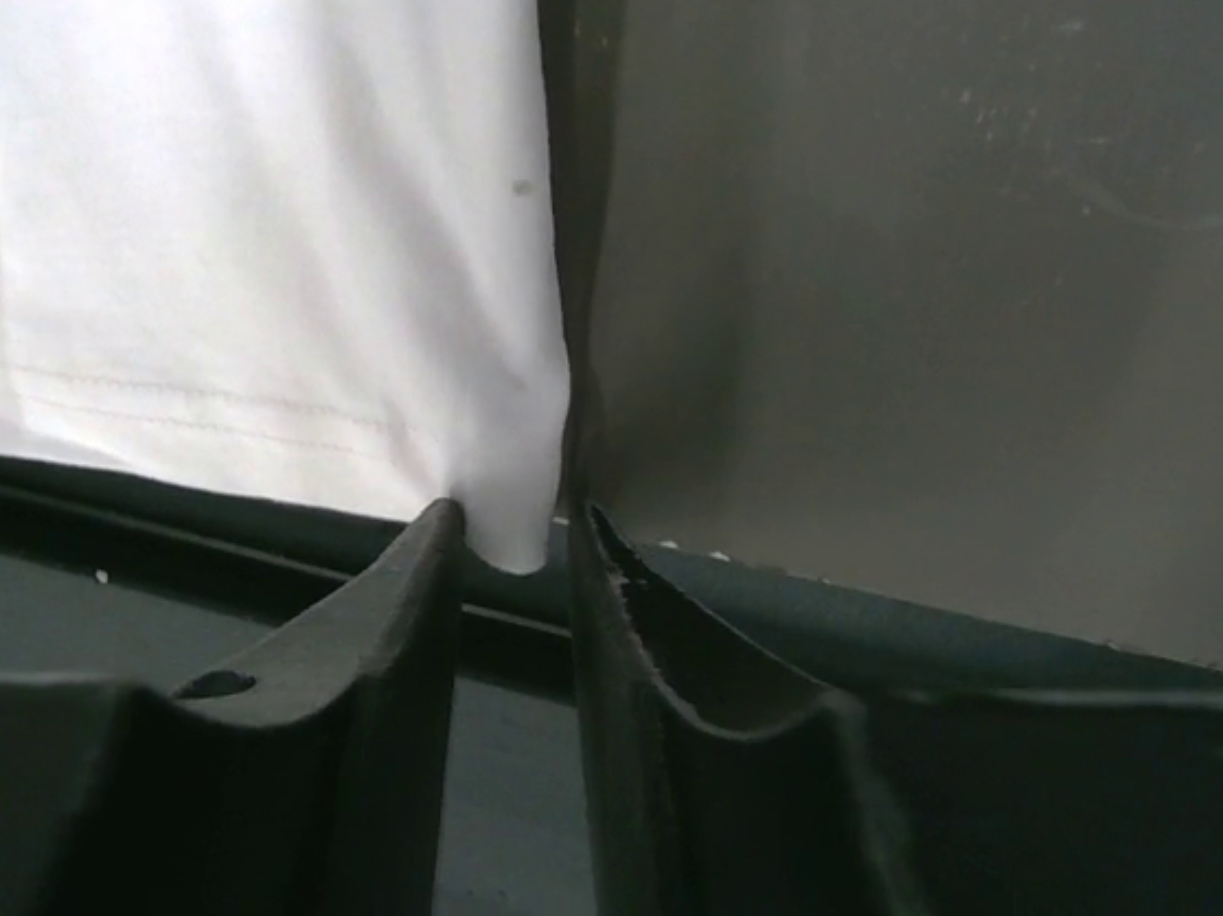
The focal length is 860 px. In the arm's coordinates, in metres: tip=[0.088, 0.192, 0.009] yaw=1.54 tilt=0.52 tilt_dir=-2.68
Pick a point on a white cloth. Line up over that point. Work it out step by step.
White cloth: at (193, 209)
Going straight down, the gripper lands at: (515, 513)
Gap right in the picture: about -0.053 m
Gap up in the picture: about 0.050 m
Picture right, in the arm's axes = (cos(yaw), sin(yaw)) = (cos(1.54), sin(1.54)) = (0.031, 1.000)
Picture up, in the arm's axes = (-sin(yaw), cos(yaw)) = (-1.000, 0.031)
Move = gap right * picture right + gap up * picture up = -0.053 * (0.031, 1.000) + 0.050 * (-1.000, 0.031) = (-0.052, -0.051) m
Target = tip + move = (0.088, 0.192) + (-0.052, -0.051) = (0.036, 0.141) m
Length of the move = sqrt((-0.052)^2 + (-0.051)^2) = 0.073 m
Lined up to begin with (within 0.02 m)? 0.073 >= 0.02, so no
